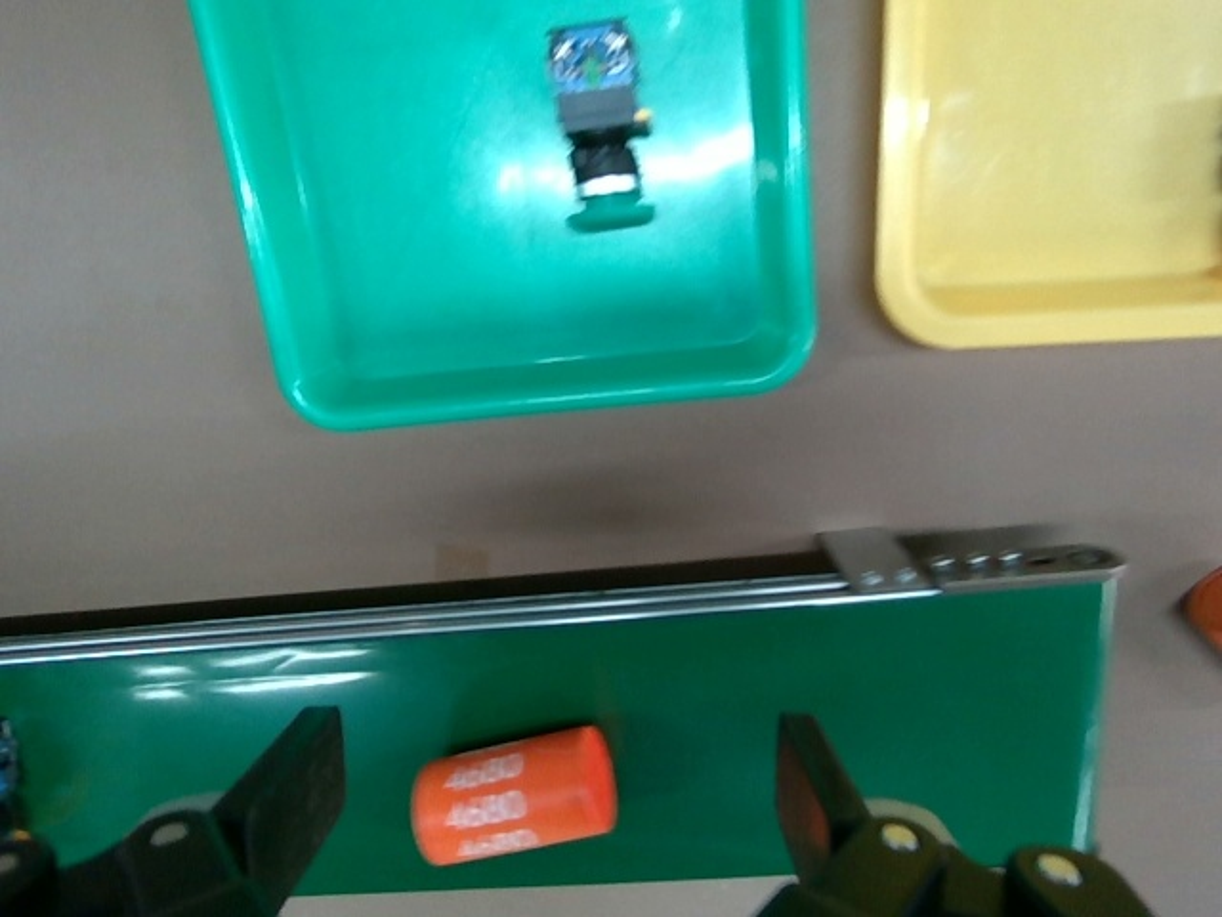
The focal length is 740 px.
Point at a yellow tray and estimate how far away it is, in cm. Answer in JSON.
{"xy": [1051, 180], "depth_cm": 32.6}
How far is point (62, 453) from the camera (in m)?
0.395
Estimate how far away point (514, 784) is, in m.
0.324
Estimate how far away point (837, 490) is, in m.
0.376
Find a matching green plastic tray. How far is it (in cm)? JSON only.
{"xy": [396, 148], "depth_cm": 33.9}
